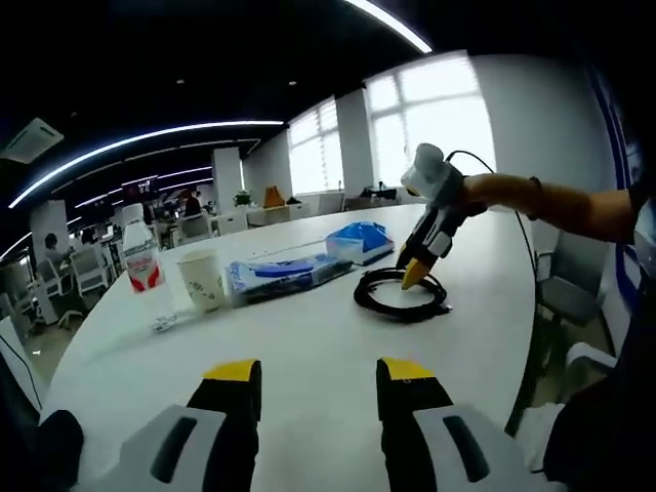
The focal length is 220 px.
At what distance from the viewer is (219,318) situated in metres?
0.268

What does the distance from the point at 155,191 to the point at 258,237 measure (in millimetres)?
2947

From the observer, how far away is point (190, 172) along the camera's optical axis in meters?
4.613

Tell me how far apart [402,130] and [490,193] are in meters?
2.853

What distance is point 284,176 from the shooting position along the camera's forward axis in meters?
4.979

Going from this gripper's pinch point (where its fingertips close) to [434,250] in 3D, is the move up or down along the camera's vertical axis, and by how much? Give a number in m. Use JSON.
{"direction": "up", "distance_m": 0.063}

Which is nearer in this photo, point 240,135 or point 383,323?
point 383,323

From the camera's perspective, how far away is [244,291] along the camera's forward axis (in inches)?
11.89

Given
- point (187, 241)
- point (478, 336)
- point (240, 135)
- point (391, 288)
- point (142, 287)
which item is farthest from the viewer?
point (240, 135)

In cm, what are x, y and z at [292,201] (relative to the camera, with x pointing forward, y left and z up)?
(376.0, 57.8, 105.2)

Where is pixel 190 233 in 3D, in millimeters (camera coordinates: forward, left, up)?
(2436, 1762, 355)

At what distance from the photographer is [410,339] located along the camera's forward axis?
0.196 m

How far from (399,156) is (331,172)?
150.2cm

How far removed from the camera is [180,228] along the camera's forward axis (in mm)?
2321

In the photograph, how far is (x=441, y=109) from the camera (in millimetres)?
1826

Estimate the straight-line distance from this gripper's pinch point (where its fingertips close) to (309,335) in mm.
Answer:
106

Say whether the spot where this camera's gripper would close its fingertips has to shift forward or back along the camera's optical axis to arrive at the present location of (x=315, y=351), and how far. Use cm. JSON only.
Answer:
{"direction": "forward", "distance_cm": 7.4}

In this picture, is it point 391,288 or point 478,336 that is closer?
point 478,336

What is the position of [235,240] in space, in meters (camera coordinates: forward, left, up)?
(0.858, 0.377, 0.084)

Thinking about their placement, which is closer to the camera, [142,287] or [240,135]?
[142,287]

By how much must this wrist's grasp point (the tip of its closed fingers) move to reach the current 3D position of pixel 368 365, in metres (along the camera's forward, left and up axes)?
(0.048, -0.041, -0.041)

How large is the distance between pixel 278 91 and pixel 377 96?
1891mm

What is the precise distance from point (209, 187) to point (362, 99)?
4.407m

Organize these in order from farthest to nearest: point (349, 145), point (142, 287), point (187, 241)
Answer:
point (349, 145) > point (187, 241) > point (142, 287)

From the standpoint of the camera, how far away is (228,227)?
2.939 m

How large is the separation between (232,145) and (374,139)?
3.945 meters

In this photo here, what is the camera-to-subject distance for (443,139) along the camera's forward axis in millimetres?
1995
